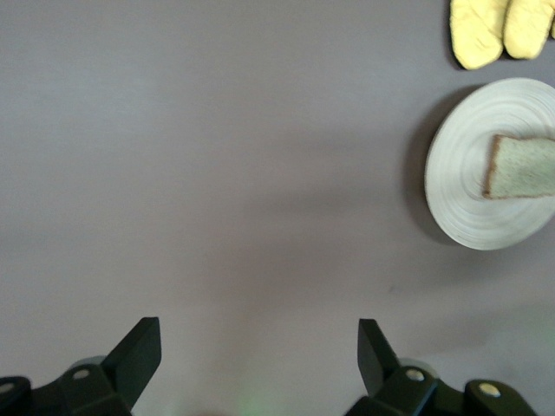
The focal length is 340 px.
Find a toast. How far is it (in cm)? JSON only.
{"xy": [519, 166], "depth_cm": 59.5}
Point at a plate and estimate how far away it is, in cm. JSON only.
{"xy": [465, 204], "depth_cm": 61.5}
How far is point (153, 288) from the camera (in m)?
0.572
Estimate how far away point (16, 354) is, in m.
0.561
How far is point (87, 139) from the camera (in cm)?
49.2
